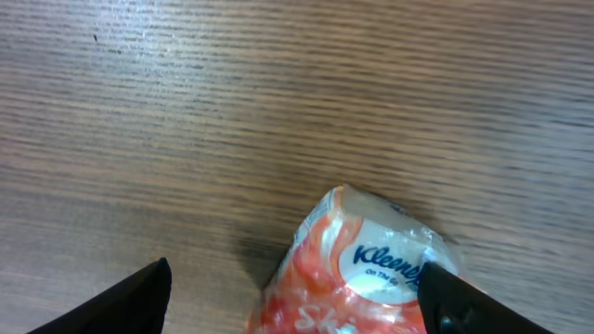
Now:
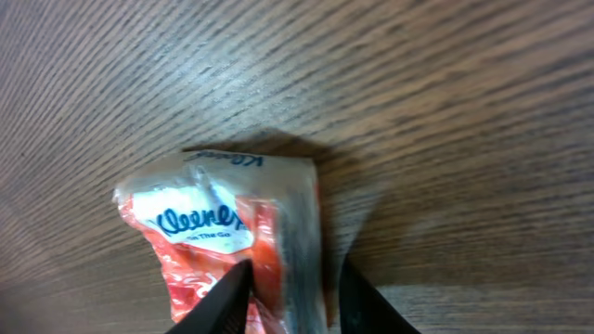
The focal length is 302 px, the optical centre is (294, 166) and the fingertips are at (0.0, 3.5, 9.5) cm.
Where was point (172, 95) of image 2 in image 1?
[406, 136]
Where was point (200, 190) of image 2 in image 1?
[421, 249]
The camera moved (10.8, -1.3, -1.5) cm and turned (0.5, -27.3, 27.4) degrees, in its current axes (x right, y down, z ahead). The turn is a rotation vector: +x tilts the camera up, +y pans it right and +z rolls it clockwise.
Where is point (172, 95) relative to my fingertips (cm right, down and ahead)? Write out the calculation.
Match in image 1: (406, 136)
Lens distortion: small
Corrected for the turn = (406, 136) rotated by (-0.5, 27.3, -27.4) degrees = (575, 21)
Disparity in x = 575 - 172 = 403 px
Pixels from centre = 575 - 294 = 281 px
Depth = (focal length * move right - pixels from centre * move ahead) / disparity = (302 * 10.8 - 281 * (-1.5)) / 403 = (3261.6 - (-421.5)) / 403 = 3683.1 / 403 = 9.1 cm
Right of the camera = (x - centre x) * depth / focal length = (172 - 294) * 9.1 / 302 = -3.7 cm
Down from the camera = (y - centre y) * depth / focal length = (95 - 166) * 9.1 / 302 = -2.1 cm
From the fingertips = (right, down, depth) - fingertips = (-3.7, -2.1, 9.1) - (0.0, 3.5, 9.5) = (-3.7, -5.6, -0.4) cm
If I closed now, would that point be between the fingertips? no
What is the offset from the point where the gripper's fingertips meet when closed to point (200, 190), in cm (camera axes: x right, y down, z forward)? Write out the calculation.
Match in image 1: (421, 249)
Lens distortion: small
Corrected for the turn = (421, 249) rotated by (-0.5, 27.3, -27.4) degrees = (694, 146)
Disparity in x = 694 - 200 = 494 px
Pixels from centre = 694 - 294 = 400 px
Depth = (focal length * move right - pixels from centre * move ahead) / disparity = (302 * 10.8 - 400 * (-1.5)) / 494 = (3261.6 - (-600)) / 494 = 3861.6 / 494 = 7.8 cm
Right of the camera = (x - centre x) * depth / focal length = (200 - 294) * 7.8 / 302 = -2.4 cm
Down from the camera = (y - centre y) * depth / focal length = (190 - 166) * 7.8 / 302 = 0.6 cm
From the fingertips = (right, down, depth) - fingertips = (-2.4, 0.6, 7.8) - (0.0, 3.5, 9.5) = (-2.4, -2.9, -1.7) cm
If I closed now, would that point be between the fingertips? no
